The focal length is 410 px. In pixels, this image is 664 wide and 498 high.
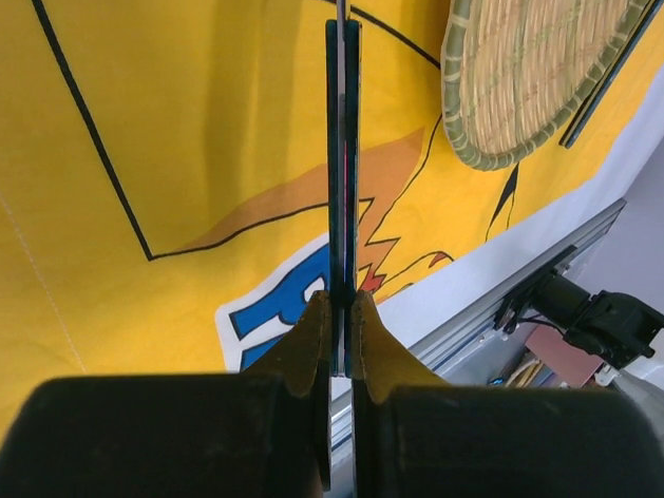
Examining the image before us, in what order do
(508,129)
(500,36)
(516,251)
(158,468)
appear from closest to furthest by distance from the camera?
(158,468), (500,36), (508,129), (516,251)

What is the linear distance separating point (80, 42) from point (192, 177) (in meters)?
0.046

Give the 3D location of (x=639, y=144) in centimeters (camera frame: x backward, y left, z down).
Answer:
(-53.8, -41.1, -14.0)

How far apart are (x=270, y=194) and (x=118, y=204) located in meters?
0.053

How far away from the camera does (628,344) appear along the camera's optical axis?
48.2 centimetres

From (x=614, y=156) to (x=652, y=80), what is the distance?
0.110 metres

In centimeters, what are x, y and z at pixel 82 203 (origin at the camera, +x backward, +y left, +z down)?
(-11.0, 6.6, -1.2)

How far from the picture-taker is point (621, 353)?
0.497 m

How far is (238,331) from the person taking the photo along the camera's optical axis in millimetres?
191

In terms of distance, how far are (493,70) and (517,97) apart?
37mm

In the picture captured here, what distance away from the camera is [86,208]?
0.111 m

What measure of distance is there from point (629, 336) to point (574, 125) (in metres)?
0.311

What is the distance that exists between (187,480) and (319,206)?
0.151 metres

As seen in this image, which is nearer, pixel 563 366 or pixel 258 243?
pixel 258 243

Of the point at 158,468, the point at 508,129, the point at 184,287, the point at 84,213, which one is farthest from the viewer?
the point at 508,129

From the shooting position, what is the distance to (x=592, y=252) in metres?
0.801

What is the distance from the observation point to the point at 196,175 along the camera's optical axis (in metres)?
0.128

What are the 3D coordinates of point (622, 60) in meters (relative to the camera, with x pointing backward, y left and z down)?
(-0.291, -0.210, -0.136)

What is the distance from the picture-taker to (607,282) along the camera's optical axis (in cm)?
82.8

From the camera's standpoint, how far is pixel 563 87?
0.777 feet

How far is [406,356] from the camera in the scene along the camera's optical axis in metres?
0.087

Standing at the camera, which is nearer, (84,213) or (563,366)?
(84,213)

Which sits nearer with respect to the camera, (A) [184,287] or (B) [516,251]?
(A) [184,287]
